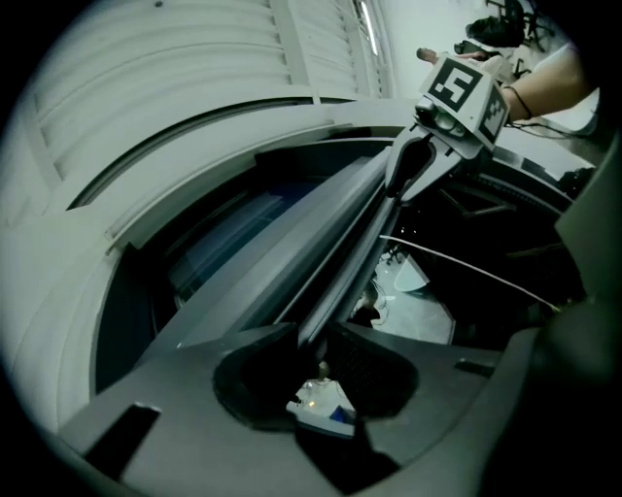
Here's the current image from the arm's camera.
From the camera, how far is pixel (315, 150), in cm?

49.4cm.

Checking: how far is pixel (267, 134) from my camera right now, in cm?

68.8cm.

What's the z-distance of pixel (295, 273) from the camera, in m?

0.119m.

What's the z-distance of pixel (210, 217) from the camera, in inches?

23.6in.

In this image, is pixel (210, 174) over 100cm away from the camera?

No.

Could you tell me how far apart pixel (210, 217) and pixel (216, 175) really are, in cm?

20.8cm.

